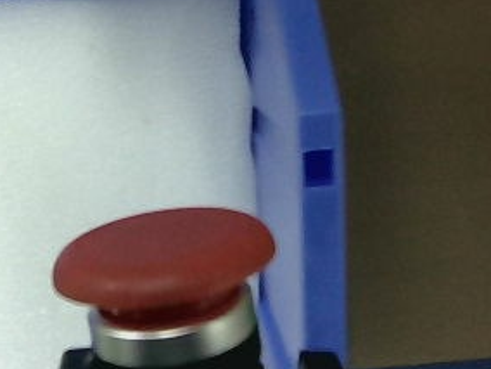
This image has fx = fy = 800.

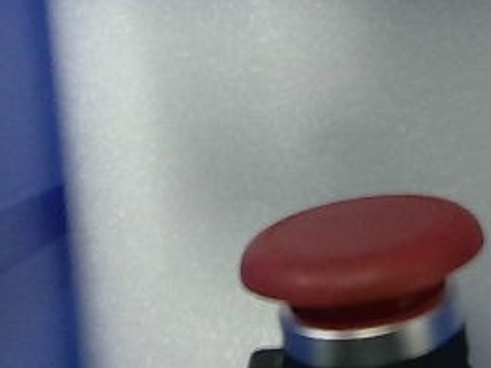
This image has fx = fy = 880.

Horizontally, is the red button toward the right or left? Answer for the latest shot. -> right
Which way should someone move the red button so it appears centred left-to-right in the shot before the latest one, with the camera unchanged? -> right
